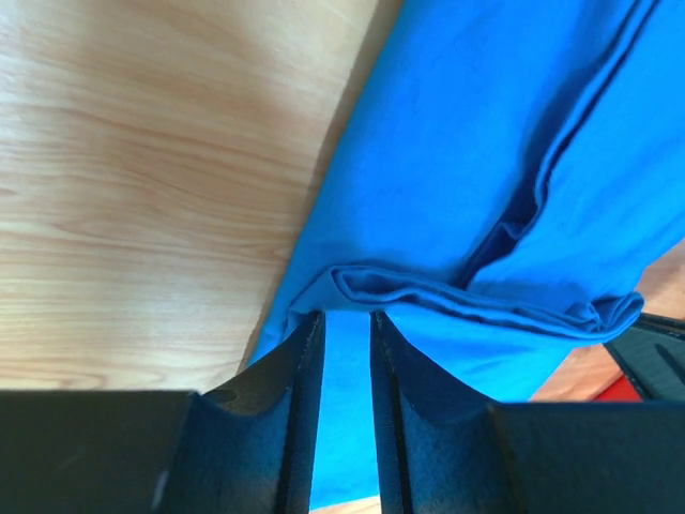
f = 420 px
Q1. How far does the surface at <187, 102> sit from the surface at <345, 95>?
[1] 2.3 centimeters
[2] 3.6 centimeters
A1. 2

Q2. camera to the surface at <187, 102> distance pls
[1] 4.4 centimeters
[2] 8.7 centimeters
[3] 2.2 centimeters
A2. 2

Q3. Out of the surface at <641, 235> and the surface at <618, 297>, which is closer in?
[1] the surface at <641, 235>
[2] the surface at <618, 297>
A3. 1

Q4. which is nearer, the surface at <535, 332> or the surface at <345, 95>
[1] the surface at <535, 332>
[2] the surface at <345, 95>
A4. 2

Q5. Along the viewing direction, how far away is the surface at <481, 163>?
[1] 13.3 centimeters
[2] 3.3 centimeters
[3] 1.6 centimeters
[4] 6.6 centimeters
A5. 1

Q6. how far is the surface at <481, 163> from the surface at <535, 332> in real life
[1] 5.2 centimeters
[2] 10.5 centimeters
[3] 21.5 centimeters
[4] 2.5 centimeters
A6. 2

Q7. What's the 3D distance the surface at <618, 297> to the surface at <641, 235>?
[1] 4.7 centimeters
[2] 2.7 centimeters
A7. 1

